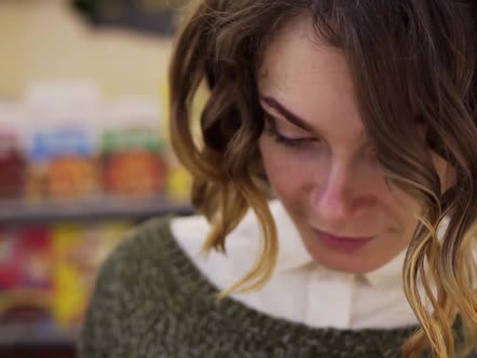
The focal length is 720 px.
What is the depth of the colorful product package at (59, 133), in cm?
204.7
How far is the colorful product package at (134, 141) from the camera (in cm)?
206.8
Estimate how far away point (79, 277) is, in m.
2.111
